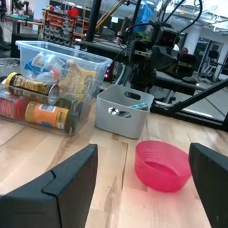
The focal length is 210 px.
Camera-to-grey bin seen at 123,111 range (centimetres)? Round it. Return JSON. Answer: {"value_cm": 53}
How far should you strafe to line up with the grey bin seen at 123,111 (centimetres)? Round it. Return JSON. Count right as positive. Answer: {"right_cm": -2}
